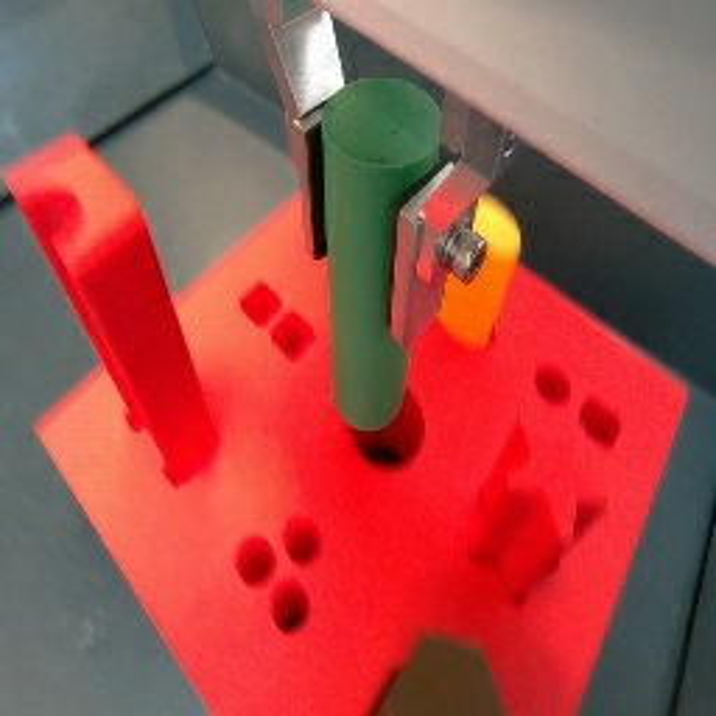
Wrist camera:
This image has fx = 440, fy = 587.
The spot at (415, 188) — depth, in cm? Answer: ~12.0 centimetres.
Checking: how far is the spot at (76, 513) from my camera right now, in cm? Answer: ~23.7 centimetres.
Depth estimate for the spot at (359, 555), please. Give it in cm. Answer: ~18.2 centimetres.
